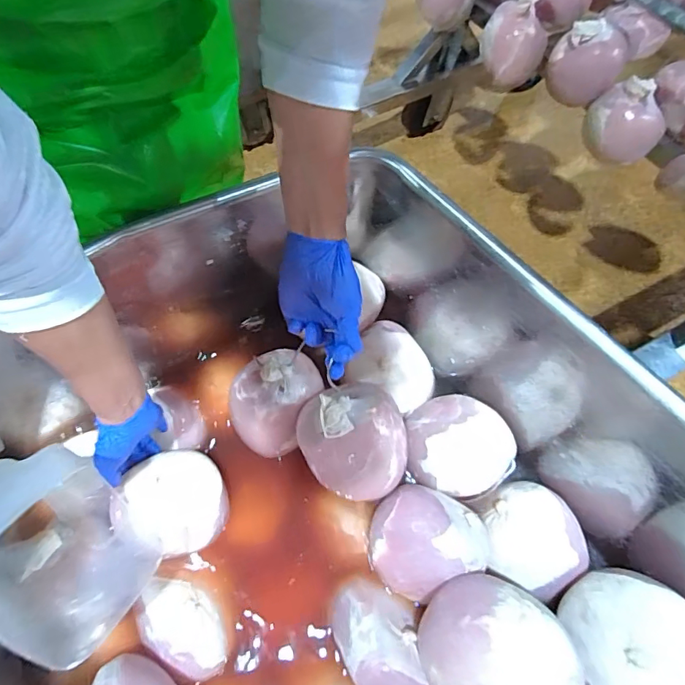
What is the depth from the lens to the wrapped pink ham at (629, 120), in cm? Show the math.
Edges: (628, 77), (628, 164)
Real span across the line of sight ≈ 15.9 cm
Span in the image = 164 − 77 = 87 px
Focal length ≈ 470 px
Depth = focal length × real span / span in the image = 470 × 15.9 / 87 = 85.9 cm
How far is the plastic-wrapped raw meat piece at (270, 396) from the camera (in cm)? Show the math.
Edges: (277, 349), (277, 458)
Real span across the line of sight ≈ 14.5 cm
Span in the image = 458 − 349 = 109 px
Depth = focal length × real span / span in the image = 470 × 14.5 / 109 = 62.5 cm
